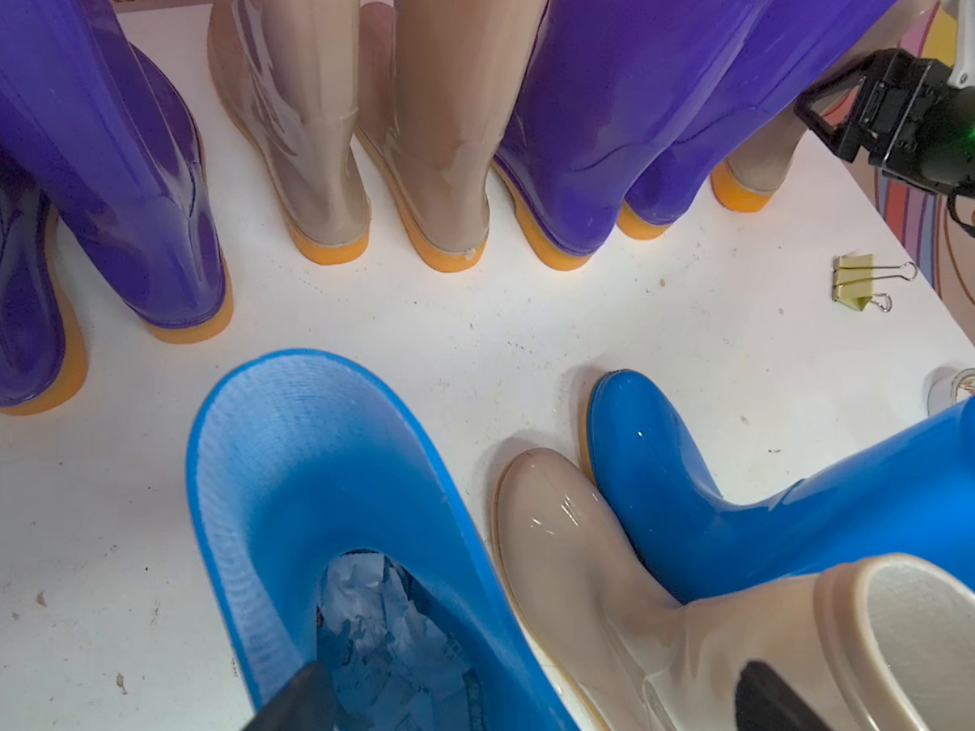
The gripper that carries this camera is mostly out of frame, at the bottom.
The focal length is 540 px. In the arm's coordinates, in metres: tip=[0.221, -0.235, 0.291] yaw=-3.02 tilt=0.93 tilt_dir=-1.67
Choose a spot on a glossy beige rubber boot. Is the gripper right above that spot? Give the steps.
Glossy beige rubber boot: pixel (446, 47)
Where the gripper would land: (426, 672)
Gap right in the image ≈ -0.022 m (as if seen from straight overhead; perspective puts the point's pixel right of the landing spot)
Gap up in the image ≈ 0.269 m
Image right, in the arm's axes = (cos(yaw), sin(yaw)) = (cos(-3.02), sin(-3.02)) = (-0.993, -0.121)
Image up, in the arm's axes = (-sin(yaw), cos(yaw)) = (0.121, -0.993)
Move = gap right · image right + gap up · image up = -0.022 · (-0.993, -0.121) + 0.269 · (0.121, -0.993) = (0.054, -0.264) m
New position = tip + move = (0.221, -0.235) + (0.054, -0.264) = (0.275, -0.499) m
Length of the move = √(0.054² + (-0.264)²) = 0.269 m
Lined up (within 0.02 m)? 0.269 ≥ 0.02, so no
